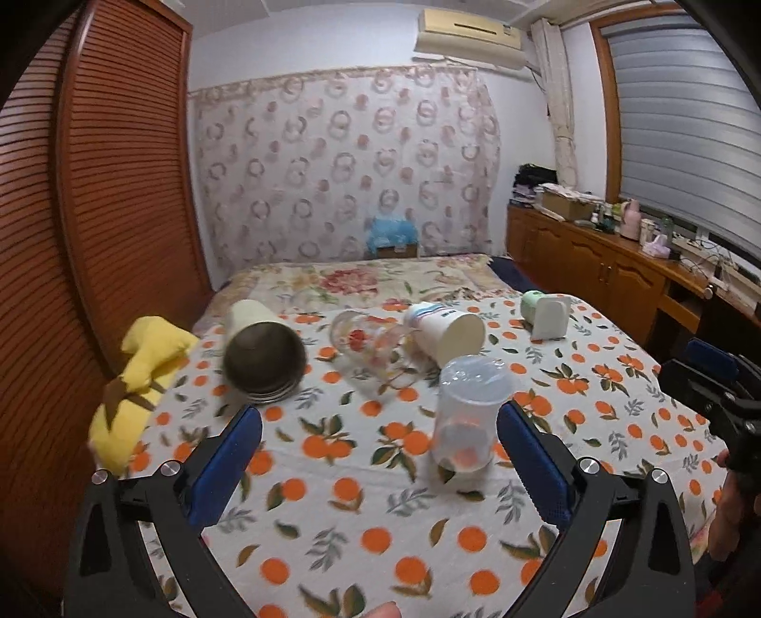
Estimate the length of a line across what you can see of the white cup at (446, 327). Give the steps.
True span ≈ 7.0 cm
Edges: (417, 345), (471, 313)
Span in pixels = √((471 − 417)² + (345 − 313)²) = 63 px
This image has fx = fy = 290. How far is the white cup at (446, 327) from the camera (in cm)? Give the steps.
Distance = focal length × true span / span in pixels = 290 × 7.0 / 63 = 32.2 cm
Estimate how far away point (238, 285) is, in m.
1.212
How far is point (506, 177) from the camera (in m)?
2.016
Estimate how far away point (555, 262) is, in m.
1.645
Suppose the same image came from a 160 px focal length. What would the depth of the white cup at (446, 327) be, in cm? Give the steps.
Distance = focal length × true span / span in pixels = 160 × 7.0 / 63 = 17.8 cm
